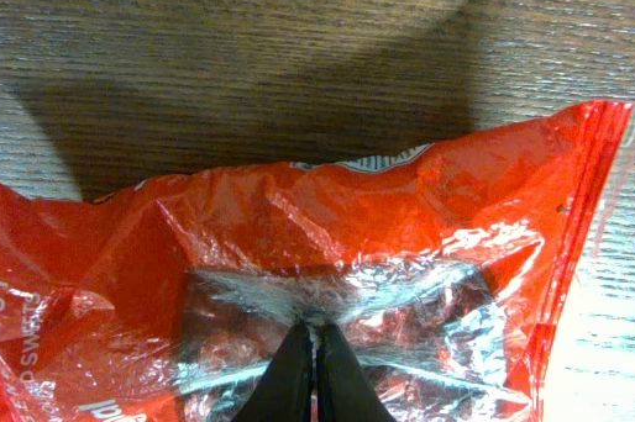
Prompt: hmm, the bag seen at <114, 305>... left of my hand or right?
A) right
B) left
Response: B

